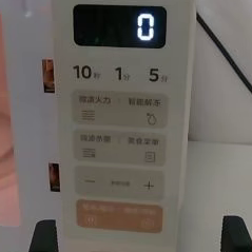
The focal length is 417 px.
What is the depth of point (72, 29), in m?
0.233
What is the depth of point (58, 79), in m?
0.246
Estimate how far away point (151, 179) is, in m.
0.262
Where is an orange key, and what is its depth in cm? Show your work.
Location: (121, 214)
Edges: (76, 212), (162, 219)
Size in pixels = √((162 − 76)² + (219 − 212)²) = 86 px
Actual size ≈ 5.7 cm
Distance from the camera = focal length × actual size ÷ size in pixels = 417 × 5.7 ÷ 86 = 27.6 cm
